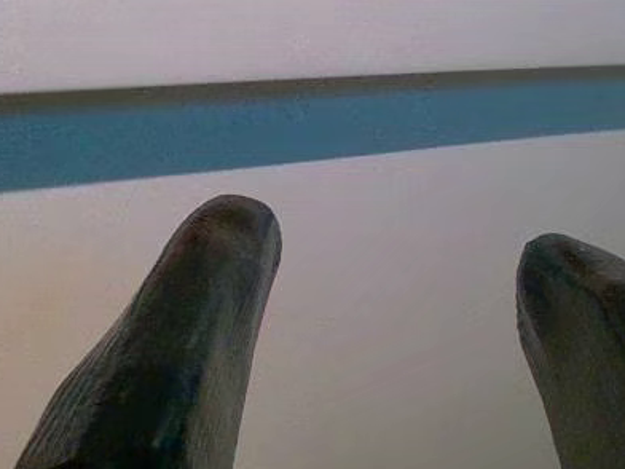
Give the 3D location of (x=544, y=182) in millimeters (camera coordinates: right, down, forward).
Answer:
(108, -24, 294)

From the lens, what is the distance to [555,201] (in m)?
0.30

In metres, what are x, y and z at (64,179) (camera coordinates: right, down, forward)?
(-0.082, -0.018, 0.217)

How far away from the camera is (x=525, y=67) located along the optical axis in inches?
8.73

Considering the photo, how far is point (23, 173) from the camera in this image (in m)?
0.21

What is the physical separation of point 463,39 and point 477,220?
110mm

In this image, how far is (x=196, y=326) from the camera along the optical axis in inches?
2.72

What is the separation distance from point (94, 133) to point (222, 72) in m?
0.05

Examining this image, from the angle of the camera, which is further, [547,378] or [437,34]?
[437,34]

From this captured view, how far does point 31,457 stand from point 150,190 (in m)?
0.17

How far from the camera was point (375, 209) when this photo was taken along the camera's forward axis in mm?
270

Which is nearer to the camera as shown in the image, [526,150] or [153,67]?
[153,67]

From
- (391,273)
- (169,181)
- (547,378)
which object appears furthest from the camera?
(391,273)

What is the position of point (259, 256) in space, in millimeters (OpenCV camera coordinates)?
(-7, 3, 92)

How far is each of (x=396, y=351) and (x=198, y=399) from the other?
0.29 m

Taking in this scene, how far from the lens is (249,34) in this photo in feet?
0.60

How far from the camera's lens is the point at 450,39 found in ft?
0.67

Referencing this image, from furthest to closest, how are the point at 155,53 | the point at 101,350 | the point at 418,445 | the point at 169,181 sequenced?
the point at 418,445 → the point at 169,181 → the point at 155,53 → the point at 101,350

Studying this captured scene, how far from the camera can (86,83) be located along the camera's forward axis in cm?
17.7

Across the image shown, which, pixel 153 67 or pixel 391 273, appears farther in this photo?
pixel 391 273

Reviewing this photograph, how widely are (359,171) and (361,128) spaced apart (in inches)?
0.81

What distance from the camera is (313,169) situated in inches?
9.65

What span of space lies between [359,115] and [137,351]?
17.9 cm
